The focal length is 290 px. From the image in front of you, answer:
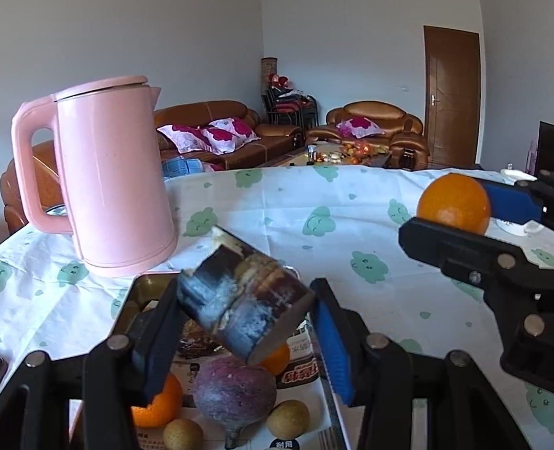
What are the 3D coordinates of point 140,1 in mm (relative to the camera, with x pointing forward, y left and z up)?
(2087, 1332, 2282)

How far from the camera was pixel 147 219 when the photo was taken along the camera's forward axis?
1.061 ft

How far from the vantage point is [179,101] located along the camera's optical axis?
2.96m

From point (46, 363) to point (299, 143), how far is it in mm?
3786

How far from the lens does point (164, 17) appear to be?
7.964 feet

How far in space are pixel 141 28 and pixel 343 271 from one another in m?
3.12

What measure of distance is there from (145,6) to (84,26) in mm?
779

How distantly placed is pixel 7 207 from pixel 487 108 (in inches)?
212.62

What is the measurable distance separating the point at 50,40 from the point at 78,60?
342 mm

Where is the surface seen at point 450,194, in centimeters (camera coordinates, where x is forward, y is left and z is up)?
(11.0, -7.5, 1.2)

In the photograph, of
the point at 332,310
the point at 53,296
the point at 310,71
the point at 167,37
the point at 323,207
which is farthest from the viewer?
the point at 310,71

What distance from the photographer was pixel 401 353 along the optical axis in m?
0.07

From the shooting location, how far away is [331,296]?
0.10m

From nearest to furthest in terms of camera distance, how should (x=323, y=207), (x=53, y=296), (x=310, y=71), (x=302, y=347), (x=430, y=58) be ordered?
(x=302, y=347) → (x=53, y=296) → (x=323, y=207) → (x=430, y=58) → (x=310, y=71)

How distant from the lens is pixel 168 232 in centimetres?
35.9

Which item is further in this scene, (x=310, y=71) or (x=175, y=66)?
(x=310, y=71)

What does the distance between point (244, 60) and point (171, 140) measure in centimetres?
236.1

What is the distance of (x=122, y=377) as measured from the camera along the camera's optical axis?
2.52 inches

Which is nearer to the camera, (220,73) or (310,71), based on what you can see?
(220,73)

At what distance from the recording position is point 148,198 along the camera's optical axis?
0.32m

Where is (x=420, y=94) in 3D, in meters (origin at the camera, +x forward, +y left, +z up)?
(3.578, -2.141, 1.848)

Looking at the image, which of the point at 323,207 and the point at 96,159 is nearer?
the point at 96,159

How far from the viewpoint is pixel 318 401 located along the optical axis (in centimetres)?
17.9
